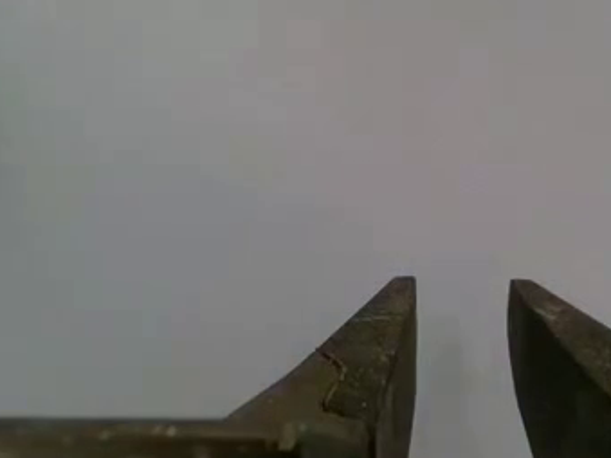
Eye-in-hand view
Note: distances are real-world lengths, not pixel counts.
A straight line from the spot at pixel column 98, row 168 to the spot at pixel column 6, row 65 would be 30mm long.
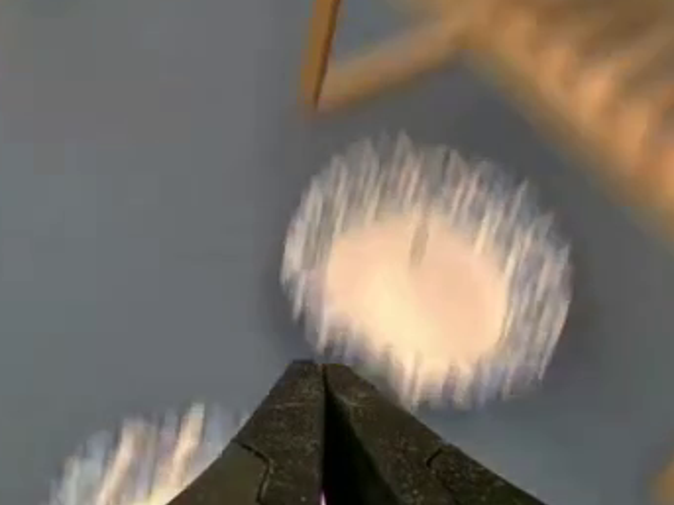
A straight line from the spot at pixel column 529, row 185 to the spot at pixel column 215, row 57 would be 294mm long.
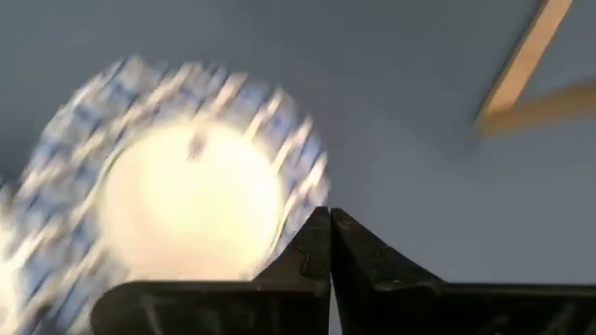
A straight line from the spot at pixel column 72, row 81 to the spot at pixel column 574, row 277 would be 410mm long.
